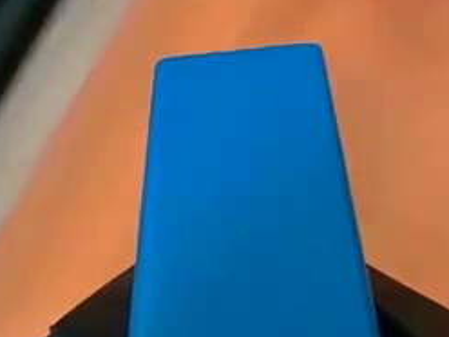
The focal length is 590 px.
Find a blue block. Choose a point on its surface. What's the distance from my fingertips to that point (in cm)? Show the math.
Where the fingertips would meet: pixel (251, 282), depth ≈ 11.0 cm
Blue block: pixel (250, 236), depth ≈ 8.0 cm
Forward = object depth − fingertip depth = 8.0 − 11.0 = -3.0 cm
Right of the fingertips ≈ -0.3 cm
Down from the fingertips ≈ -1.1 cm
Straight-line distance = √(forward² + right² + down²) = √((-3.0)² + (-0.3)² + (-1.1)²) = 3.2 cm
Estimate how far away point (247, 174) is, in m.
0.087
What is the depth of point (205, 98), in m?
0.098
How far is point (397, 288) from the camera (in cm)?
8.9
